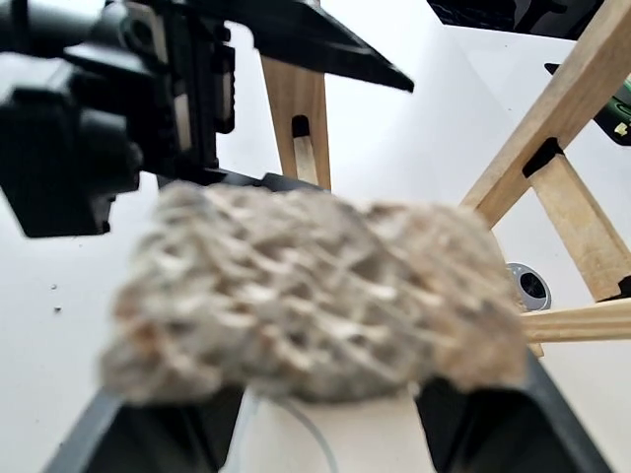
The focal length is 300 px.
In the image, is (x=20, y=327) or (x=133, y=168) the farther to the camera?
(x=20, y=327)

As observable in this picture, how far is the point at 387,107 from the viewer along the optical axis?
372 millimetres

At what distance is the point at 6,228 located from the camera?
25.1 centimetres

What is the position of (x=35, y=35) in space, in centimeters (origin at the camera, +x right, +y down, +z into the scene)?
(-10.5, -8.0, 10.6)

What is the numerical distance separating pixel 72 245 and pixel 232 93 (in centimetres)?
21.1

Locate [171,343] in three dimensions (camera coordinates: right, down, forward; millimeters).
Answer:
(-24, 15, 48)

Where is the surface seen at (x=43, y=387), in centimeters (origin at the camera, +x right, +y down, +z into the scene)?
(-18.4, 9.1, 19.7)

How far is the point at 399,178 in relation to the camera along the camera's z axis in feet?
1.034

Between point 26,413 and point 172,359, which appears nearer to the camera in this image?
point 172,359

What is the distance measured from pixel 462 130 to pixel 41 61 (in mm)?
386

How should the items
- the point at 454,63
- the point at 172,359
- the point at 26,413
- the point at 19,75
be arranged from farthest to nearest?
the point at 454,63 → the point at 26,413 → the point at 19,75 → the point at 172,359

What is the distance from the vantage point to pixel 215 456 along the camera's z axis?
70 mm

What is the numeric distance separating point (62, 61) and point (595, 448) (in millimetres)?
163

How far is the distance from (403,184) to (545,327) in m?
0.201

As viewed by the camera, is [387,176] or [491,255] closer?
[491,255]

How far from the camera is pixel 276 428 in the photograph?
0.637ft

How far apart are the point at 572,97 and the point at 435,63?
0.370m

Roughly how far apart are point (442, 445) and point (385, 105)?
0.384m

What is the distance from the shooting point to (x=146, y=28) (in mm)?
105

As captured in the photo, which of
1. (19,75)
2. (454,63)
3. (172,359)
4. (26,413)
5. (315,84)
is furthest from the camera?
(454,63)

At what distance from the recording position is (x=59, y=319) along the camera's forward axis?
0.219m

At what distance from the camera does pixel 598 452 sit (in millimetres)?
44

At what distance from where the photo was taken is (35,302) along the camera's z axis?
0.224 m
